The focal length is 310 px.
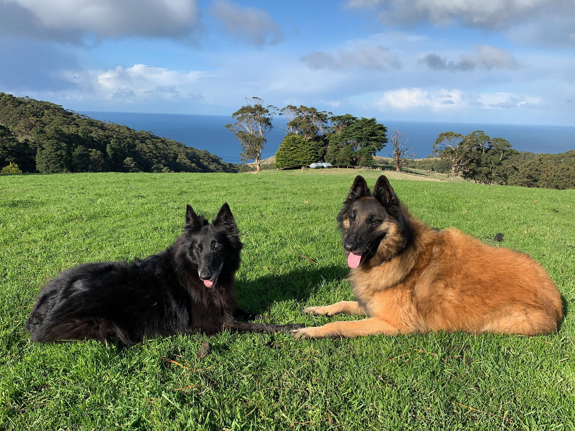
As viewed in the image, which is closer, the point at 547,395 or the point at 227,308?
the point at 547,395

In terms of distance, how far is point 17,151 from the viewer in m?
44.1

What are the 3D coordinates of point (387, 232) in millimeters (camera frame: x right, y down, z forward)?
(1210, 211, 3792)

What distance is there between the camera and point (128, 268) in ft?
12.6

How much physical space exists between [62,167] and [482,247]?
55.6m

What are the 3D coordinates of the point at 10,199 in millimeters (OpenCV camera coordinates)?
(-10046, -588, 11305)

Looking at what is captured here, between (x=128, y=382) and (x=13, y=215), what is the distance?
376 inches

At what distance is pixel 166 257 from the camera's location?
13.6 feet

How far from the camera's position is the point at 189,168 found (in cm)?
7493

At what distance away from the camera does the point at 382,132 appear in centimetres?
5925

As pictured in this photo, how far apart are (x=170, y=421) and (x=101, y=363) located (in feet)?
3.80

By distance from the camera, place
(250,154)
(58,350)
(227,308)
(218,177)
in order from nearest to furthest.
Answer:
(58,350)
(227,308)
(218,177)
(250,154)

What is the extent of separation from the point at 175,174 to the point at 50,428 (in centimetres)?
2426

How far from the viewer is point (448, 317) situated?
12.0ft

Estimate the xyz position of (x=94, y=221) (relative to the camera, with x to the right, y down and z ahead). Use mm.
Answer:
(-5677, 186, 9169)

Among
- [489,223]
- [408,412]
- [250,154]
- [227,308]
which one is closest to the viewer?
[408,412]

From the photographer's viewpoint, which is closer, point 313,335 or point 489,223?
point 313,335

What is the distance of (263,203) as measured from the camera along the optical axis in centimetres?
1255

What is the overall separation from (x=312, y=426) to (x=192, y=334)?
1896 millimetres

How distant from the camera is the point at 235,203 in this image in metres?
12.6

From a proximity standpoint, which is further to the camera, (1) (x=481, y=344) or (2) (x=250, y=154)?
(2) (x=250, y=154)

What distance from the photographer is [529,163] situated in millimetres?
62849

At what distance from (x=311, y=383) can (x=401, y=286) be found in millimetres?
1635
